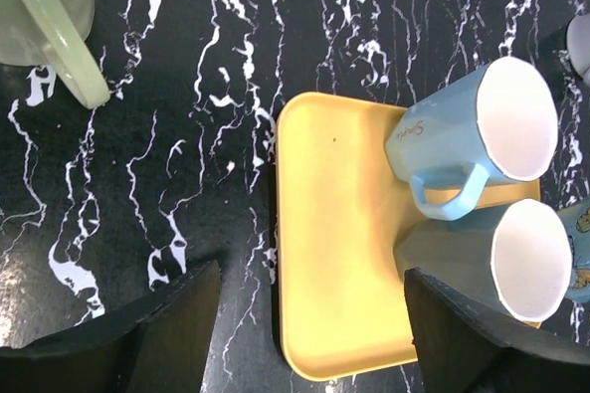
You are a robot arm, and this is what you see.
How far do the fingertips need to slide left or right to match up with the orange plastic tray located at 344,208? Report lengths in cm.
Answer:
Roughly 2.2cm to the right.
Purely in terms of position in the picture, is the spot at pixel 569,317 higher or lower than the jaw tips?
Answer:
In the picture, the spot at pixel 569,317 appears lower than the jaw tips.
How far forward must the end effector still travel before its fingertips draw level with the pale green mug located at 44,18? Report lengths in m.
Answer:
Estimated 0.102m.
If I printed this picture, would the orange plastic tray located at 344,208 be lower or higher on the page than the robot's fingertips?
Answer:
The orange plastic tray located at 344,208 is higher in the picture.
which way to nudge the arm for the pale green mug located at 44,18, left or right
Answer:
Easy: left.
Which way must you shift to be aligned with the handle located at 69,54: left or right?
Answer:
Left!
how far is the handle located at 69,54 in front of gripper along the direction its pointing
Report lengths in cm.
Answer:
10.3cm along the approach axis.
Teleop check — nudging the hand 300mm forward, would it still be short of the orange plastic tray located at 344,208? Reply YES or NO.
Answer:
NO.
